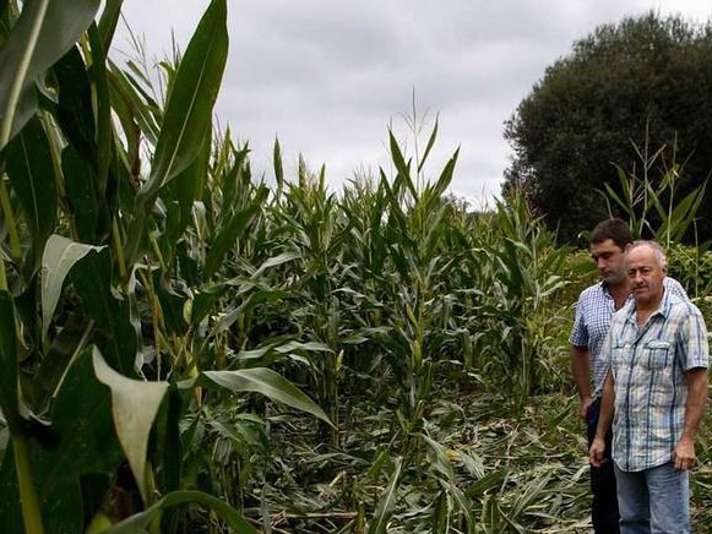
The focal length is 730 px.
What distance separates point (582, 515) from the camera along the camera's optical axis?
3.78 meters

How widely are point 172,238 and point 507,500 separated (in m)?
2.76

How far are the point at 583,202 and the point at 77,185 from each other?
19.7 m

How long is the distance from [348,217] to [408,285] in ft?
2.02

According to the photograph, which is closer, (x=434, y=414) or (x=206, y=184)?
(x=206, y=184)

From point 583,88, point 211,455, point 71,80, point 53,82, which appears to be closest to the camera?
point 71,80

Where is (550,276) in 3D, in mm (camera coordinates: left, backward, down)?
(-1489, -5525, 70)

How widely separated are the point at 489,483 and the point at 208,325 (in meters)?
1.68

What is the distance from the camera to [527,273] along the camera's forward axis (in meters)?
5.09

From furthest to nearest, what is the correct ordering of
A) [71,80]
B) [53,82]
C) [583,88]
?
[583,88] → [53,82] → [71,80]

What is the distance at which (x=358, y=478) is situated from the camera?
411cm

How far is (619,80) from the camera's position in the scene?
65.3ft

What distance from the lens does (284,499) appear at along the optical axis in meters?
3.82

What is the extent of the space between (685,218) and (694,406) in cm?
174

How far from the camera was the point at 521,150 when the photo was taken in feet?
72.2

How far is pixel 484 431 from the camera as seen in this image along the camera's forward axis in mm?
4896

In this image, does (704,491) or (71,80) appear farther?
(704,491)

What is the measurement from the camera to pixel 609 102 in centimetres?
1994

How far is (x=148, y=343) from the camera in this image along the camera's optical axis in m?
2.49

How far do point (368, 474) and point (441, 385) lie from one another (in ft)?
8.07

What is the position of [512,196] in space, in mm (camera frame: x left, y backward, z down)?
(-1381, -6384, -620)

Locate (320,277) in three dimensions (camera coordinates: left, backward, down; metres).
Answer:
(0.22, -4.65, 0.07)

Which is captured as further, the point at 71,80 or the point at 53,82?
the point at 53,82
